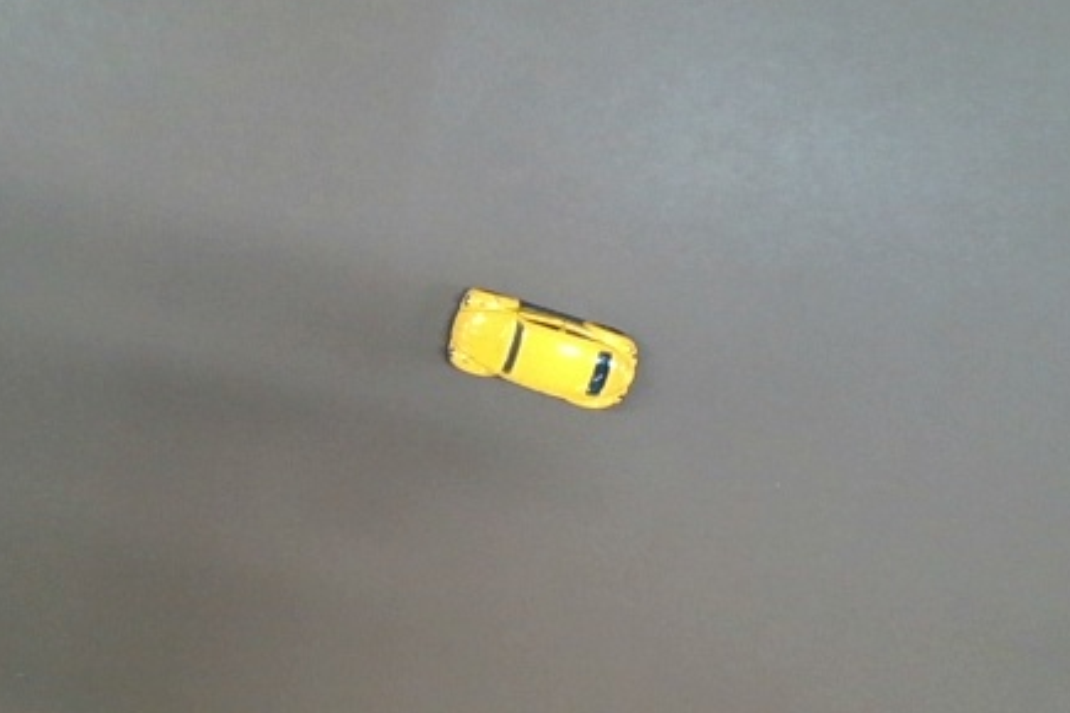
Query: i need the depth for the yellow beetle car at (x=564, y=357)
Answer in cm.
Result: I'd estimate 51.3 centimeters.
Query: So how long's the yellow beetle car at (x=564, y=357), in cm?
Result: I'd put the yellow beetle car at (x=564, y=357) at 10.5 centimeters.
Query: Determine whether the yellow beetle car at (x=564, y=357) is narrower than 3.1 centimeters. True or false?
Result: False.
